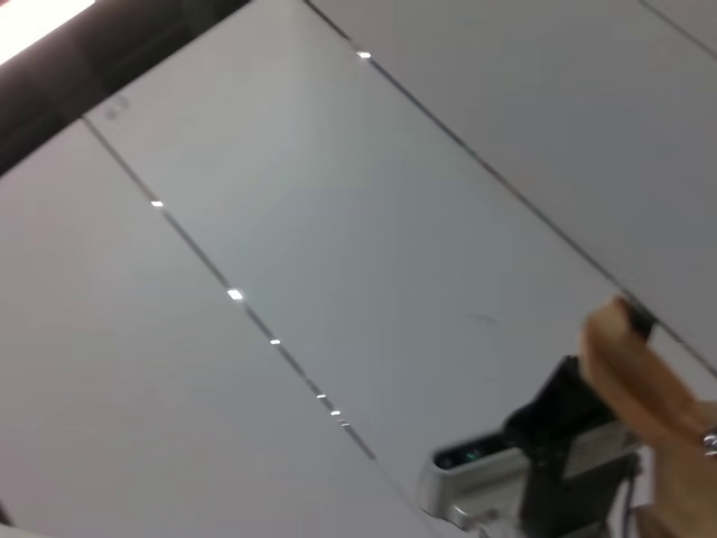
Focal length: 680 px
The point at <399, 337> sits thirty-seven inches from the camera.
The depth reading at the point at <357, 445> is thirty-five inches.
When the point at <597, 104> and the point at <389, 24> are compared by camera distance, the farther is the point at <389, 24>.
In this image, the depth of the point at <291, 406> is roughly thirty-six inches.
